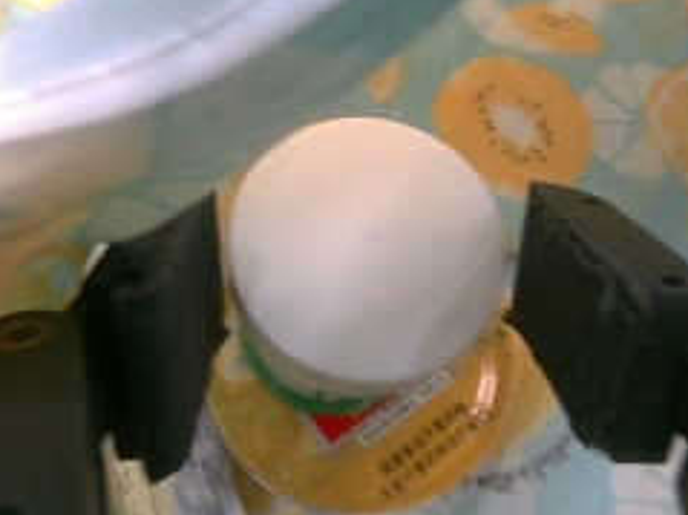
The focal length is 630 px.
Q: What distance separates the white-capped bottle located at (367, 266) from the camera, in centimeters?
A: 8.0
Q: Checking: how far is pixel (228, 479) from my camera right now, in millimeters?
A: 139
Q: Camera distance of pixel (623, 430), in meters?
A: 0.076
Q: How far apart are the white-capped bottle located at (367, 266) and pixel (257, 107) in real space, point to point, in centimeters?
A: 2.4
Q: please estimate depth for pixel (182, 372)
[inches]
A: 3.0
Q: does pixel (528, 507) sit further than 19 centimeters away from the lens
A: Nope.
